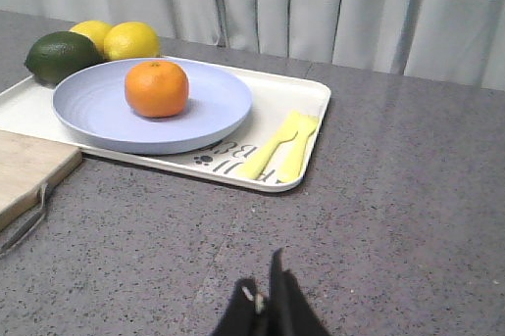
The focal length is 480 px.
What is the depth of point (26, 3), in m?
0.854
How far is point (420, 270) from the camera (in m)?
0.399
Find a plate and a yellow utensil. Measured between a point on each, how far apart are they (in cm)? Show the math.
Plate: pixel (89, 104), depth ≈ 58.3 cm
Yellow utensil: pixel (251, 168), depth ≈ 49.1 cm
Offset across the image ≈ 21.1 cm
Depth offset = 58.3 - 49.1 = 9.2 cm
Distance = √(offset across the image² + depth offset²) = √(21.1² + 9.2²) = 23.0 cm
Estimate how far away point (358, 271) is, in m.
0.393
